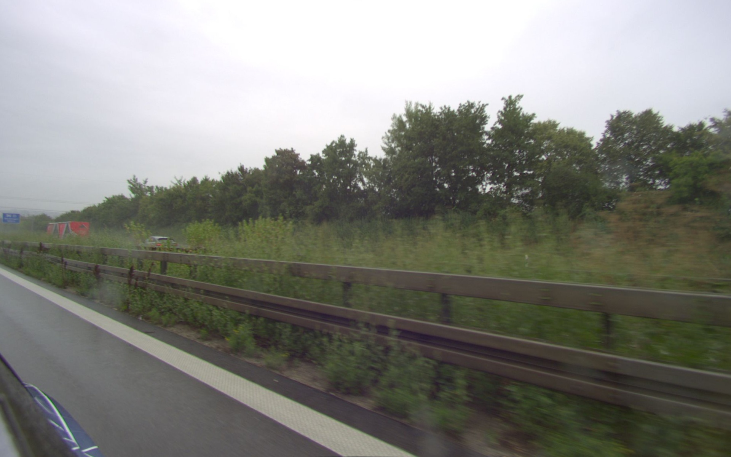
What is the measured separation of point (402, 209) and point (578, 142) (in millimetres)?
15793

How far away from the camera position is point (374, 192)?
140 feet

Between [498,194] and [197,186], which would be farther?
[197,186]

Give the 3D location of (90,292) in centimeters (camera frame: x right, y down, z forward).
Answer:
(-690, 163, 972)

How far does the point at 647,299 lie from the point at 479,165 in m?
30.9

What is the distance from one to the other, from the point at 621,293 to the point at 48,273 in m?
16.3

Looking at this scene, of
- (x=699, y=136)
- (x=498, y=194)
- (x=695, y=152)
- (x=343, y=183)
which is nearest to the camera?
(x=695, y=152)

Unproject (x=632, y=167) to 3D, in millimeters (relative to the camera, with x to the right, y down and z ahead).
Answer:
(18610, -3942, 25951)

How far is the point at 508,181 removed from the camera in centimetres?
2961

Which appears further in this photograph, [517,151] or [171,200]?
[171,200]

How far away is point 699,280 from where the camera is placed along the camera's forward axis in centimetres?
298

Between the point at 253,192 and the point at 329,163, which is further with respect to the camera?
the point at 253,192

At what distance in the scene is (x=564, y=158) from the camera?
107 feet

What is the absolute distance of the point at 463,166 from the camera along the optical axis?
31126 millimetres

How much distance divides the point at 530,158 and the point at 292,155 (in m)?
30.4

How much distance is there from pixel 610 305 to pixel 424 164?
1232 inches

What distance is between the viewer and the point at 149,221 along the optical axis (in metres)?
74.4

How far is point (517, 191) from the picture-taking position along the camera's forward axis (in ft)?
98.4

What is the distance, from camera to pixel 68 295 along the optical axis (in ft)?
31.9

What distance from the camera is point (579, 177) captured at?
26545mm

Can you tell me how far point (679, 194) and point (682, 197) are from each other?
0.76m

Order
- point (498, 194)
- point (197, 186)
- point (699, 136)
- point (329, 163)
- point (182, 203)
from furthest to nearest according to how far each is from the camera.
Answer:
1. point (182, 203)
2. point (197, 186)
3. point (329, 163)
4. point (498, 194)
5. point (699, 136)

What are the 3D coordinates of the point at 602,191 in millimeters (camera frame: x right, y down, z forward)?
(16508, -2365, 25793)
